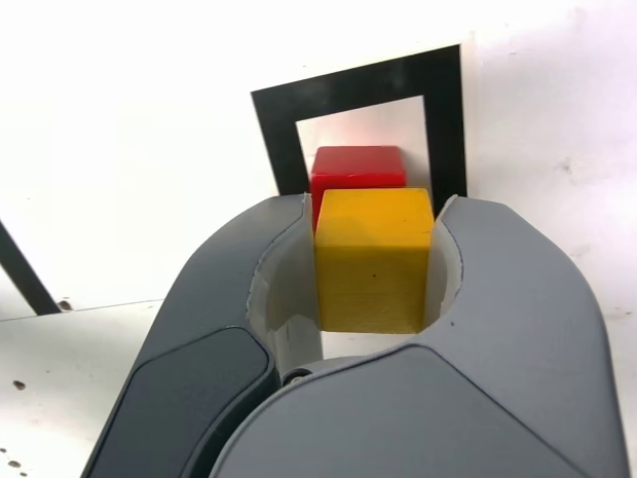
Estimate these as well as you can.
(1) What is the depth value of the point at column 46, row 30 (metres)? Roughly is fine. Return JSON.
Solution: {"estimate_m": 0.18}
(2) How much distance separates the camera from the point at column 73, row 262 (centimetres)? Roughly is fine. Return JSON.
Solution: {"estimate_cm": 25}
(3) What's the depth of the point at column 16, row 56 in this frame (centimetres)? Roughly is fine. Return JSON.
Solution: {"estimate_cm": 19}
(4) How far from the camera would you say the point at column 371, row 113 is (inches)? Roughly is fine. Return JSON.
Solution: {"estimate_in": 8}
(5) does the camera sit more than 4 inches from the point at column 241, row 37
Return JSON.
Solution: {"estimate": true}
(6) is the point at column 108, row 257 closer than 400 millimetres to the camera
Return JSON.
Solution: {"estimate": true}
